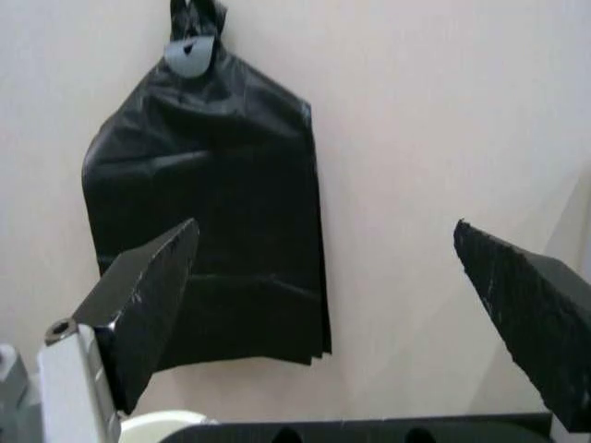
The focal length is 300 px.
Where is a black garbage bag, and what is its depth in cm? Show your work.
Location: (208, 143)
Edge pixels: (84, 194), (316, 175)
Span in the image = √((316 − 84)² + (194 − 175)²) = 233 px
Physical span ≈ 30.3 cm
Depth = focal length × physical span ÷ span in the image = 300 × 30.3 ÷ 233 = 39.0 cm
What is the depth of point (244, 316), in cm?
44.1
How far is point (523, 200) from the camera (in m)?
0.464
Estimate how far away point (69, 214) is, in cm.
51.6
